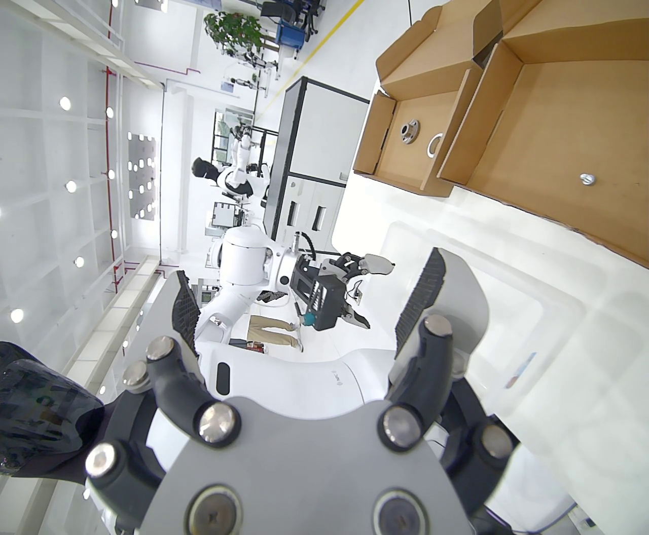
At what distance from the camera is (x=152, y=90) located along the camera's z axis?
15.050 feet

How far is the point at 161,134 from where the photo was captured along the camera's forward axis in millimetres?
4888

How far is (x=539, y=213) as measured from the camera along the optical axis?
0.316m

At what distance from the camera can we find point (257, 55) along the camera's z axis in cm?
433.1

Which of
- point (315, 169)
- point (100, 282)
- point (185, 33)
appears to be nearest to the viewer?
point (315, 169)

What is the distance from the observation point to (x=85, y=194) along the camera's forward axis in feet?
13.816

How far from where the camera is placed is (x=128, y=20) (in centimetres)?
400.3

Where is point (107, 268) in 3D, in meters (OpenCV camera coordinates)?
(-4.267, 0.173, 5.007)

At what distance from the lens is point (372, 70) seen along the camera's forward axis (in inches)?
81.57

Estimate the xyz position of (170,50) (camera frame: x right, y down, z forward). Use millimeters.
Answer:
(-2682, -4019, 4385)

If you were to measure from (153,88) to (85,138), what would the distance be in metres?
1.594

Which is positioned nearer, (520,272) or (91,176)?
(520,272)

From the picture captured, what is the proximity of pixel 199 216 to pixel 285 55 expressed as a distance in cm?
360.6

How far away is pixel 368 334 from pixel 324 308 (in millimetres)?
1922

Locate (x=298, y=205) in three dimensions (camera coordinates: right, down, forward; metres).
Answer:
(-0.063, -0.233, 1.050)

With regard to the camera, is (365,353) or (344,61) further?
(344,61)

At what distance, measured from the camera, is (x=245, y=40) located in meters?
4.090

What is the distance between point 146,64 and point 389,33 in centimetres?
495.8

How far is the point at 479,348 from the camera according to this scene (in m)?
0.382

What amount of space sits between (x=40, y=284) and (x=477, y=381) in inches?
213.48

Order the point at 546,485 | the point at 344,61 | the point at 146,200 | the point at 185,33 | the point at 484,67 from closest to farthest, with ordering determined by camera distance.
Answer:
the point at 546,485 < the point at 484,67 < the point at 344,61 < the point at 185,33 < the point at 146,200

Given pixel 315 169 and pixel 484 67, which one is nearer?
pixel 484 67

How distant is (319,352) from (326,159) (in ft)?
8.344
